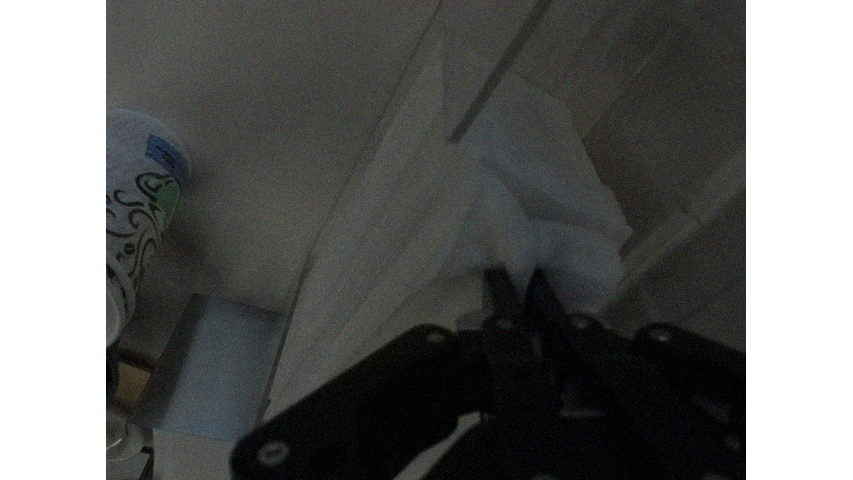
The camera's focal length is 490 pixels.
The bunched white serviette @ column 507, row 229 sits 6.1 in from the camera.
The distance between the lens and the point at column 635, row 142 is 9.9 in.
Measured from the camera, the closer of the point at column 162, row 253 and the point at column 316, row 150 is the point at column 316, row 150.
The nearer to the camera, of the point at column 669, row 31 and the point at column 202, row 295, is the point at column 669, row 31.
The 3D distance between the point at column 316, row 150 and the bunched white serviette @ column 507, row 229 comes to 7.0 in.
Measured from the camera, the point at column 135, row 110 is 11.2 in away.
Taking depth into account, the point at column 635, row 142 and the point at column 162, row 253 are 12.7 in apart.
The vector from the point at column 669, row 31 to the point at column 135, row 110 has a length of 11.7 in.
